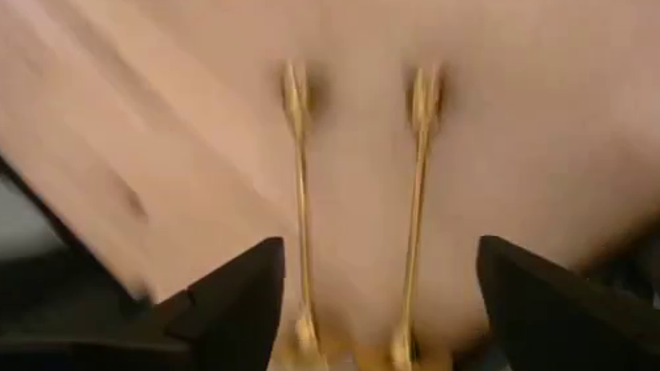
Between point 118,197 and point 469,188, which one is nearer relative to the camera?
point 469,188

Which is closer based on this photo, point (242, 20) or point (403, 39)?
point (403, 39)

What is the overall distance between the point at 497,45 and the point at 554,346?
0.658 feet

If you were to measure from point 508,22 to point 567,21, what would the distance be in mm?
29

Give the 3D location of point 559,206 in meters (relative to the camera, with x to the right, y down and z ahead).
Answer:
(0.137, 0.013, 0.249)

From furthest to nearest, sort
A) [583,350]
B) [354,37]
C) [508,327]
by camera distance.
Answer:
[354,37] → [508,327] → [583,350]

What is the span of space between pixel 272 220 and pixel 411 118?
135 millimetres

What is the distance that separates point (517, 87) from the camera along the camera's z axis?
23.7 cm

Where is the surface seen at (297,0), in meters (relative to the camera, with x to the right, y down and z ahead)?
(-0.021, -0.117, 0.267)

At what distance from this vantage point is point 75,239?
1.410 ft

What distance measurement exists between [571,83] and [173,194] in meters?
0.302

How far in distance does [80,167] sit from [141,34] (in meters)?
0.148

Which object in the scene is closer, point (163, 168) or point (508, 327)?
point (508, 327)

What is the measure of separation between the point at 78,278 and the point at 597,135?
19.00 inches

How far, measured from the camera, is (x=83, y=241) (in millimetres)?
427

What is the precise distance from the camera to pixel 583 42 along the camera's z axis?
21.8cm

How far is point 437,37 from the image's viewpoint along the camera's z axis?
24.3cm

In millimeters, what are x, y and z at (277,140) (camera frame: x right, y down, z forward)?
(-38, -32, 305)

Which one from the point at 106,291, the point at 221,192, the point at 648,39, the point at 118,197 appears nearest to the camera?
the point at 648,39

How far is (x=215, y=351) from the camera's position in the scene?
0.064m

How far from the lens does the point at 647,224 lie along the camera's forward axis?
234 mm

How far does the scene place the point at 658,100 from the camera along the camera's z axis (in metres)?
0.214

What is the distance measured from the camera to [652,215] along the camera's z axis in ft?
0.761
